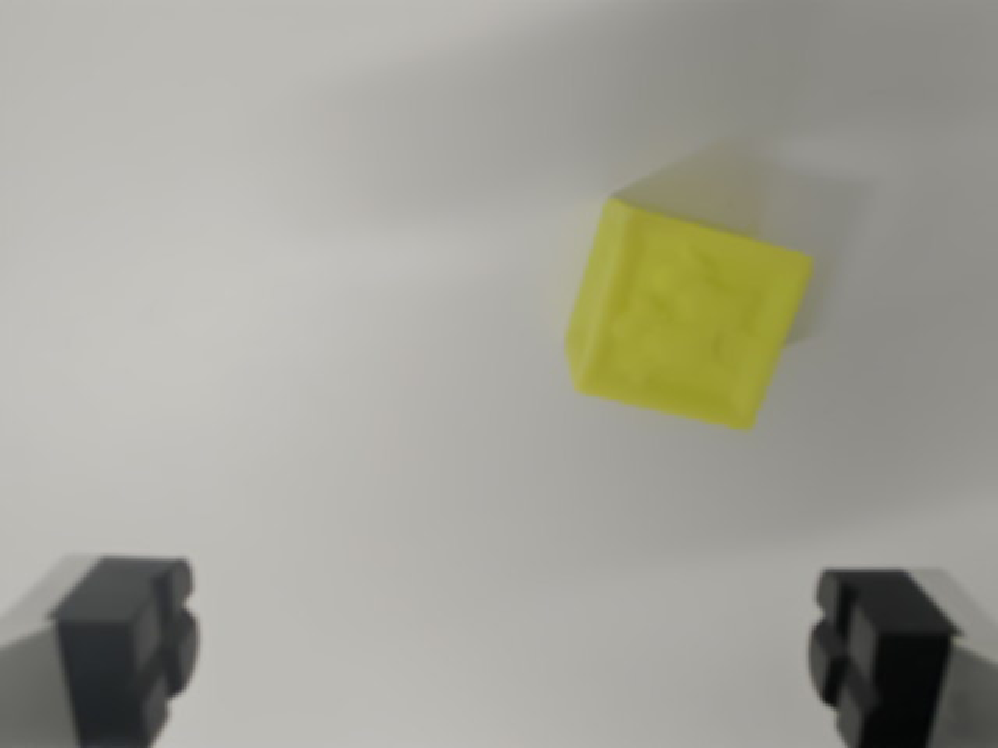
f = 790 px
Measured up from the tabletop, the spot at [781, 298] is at 5.4 cm.
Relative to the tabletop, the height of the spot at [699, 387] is 5.3 cm.
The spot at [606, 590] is 0.0 cm above the tabletop.
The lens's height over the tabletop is 27.0 cm.
